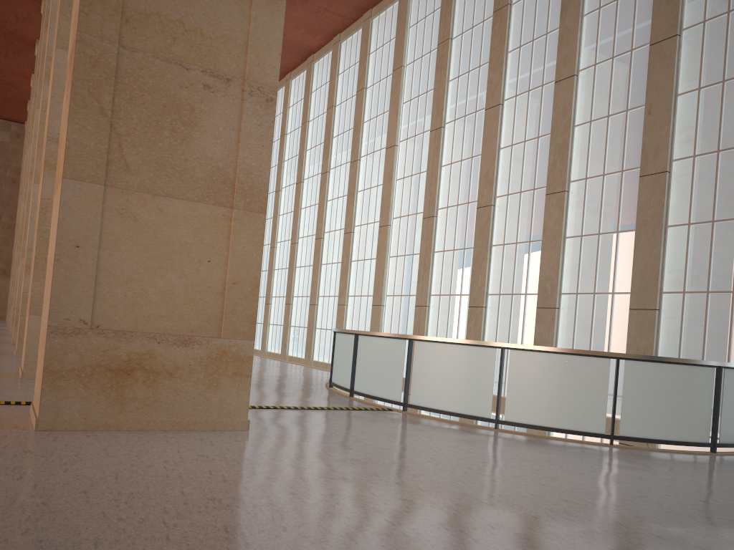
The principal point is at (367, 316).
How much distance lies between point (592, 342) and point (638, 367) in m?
5.83

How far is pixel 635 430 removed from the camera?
1196 centimetres

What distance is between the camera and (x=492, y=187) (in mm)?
21750

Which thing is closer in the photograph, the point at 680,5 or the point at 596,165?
the point at 680,5

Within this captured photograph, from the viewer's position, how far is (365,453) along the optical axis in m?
9.14

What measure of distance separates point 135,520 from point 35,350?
10863 mm

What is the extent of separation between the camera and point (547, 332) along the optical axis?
19.0m

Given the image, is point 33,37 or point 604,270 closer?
point 604,270

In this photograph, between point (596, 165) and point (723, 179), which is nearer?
point (723, 179)

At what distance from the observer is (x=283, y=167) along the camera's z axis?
39.0m

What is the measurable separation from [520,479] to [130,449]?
5.04 metres

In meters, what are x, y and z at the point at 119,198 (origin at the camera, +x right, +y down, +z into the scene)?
(-3.60, -1.72, 9.23)

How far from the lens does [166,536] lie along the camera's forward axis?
16.5 ft

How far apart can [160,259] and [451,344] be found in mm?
6569

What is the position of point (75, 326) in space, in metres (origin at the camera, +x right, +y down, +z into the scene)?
(-4.11, 0.15, 8.94)

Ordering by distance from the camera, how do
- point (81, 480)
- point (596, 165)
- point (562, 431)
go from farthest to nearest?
point (596, 165), point (562, 431), point (81, 480)

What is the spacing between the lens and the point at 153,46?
9.42 metres

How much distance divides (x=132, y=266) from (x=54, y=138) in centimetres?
734

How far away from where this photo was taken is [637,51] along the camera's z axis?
680 inches

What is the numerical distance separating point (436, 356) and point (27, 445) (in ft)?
27.4

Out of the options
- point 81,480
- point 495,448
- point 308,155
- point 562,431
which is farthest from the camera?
point 308,155

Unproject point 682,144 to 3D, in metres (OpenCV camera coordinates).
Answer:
(7.89, -4.31, 15.85)

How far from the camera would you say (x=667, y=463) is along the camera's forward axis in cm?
1056
